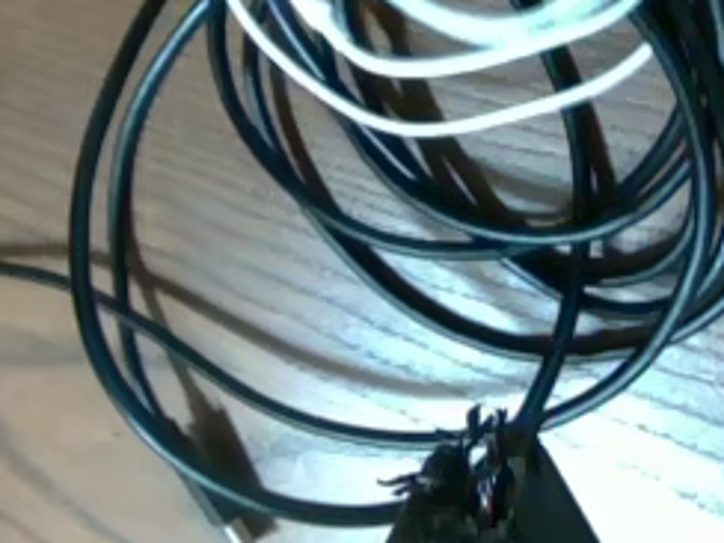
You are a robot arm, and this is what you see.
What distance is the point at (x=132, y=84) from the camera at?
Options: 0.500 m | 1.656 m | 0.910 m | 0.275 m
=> 0.275 m
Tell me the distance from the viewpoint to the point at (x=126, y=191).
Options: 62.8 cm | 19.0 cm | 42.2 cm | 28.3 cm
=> 28.3 cm
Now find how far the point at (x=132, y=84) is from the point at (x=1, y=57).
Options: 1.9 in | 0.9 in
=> 1.9 in
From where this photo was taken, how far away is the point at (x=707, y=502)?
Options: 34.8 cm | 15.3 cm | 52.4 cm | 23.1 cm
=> 23.1 cm
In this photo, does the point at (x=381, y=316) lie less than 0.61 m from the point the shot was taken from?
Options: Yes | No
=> Yes
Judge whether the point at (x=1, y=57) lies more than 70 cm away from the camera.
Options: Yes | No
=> No
